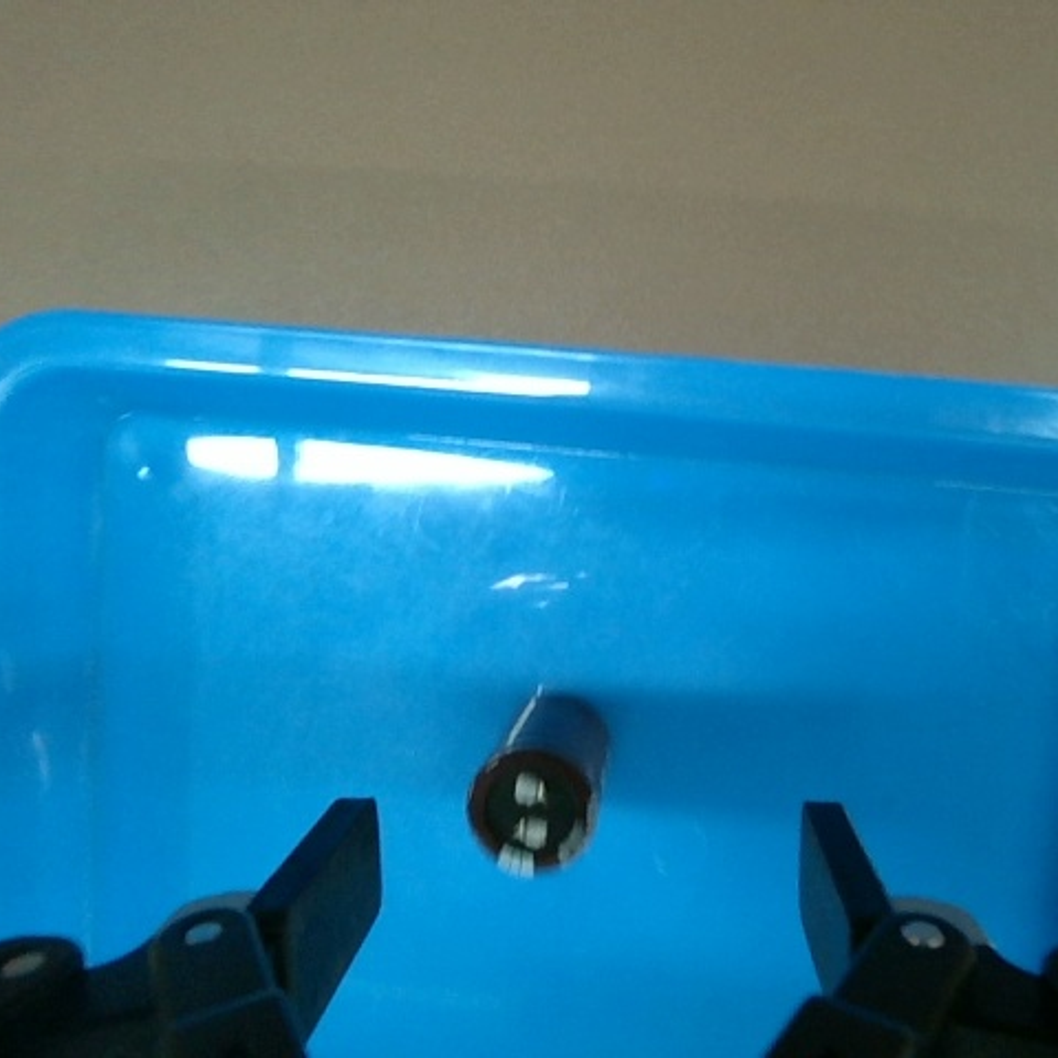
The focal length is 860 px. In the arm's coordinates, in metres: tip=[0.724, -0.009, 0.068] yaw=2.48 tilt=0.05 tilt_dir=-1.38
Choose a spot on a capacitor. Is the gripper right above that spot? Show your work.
Capacitor: at (534, 799)
Spot straight below the gripper: (600, 809)
Offset right in the picture ≈ -0.014 m
Offset up in the picture ≈ 0.003 m
Picture right, in the arm's axes = (cos(yaw), sin(yaw)) = (cos(2.48), sin(2.48)) = (-0.789, 0.614)
Picture up, in the arm's axes = (-sin(yaw), cos(yaw)) = (-0.614, -0.789)
Move = offset right · picture right + offset up · picture up = -0.014 · (-0.789, 0.614) + 0.003 · (-0.614, -0.789) = (0.009, -0.011) m
Goal = tip + move = (0.724, -0.009) + (0.009, -0.011) = (0.733, -0.020) m
Length of the move = √(0.009² + (-0.011)²) = 0.014 m
Lined up (within 0.02 m)? 0.014 < 0.02, so yes
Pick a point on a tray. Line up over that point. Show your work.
Tray: at (265, 571)
Spot straight below the gripper: (600, 809)
Offset right in the picture ≈ -0.096 m
Offset up in the picture ≈ 0.050 m
Picture right, in the arm's axes = (cos(yaw), sin(yaw)) = (cos(2.48), sin(2.48)) = (-0.789, 0.614)
Picture up, in the arm's axes = (-sin(yaw), cos(yaw)) = (-0.614, -0.789)
Move = offset right · picture right + offset up · picture up = -0.096 · (-0.789, 0.614) + 0.050 · (-0.614, -0.789) = (0.045, -0.098) m
Goal = tip + move = (0.724, -0.009) + (0.045, -0.098) = (0.769, -0.107) m
Length of the move = √(0.045² + (-0.098)²) = 0.108 m
Lined up before moving (within 0.02 m)? 0.108 ≥ 0.02, so no
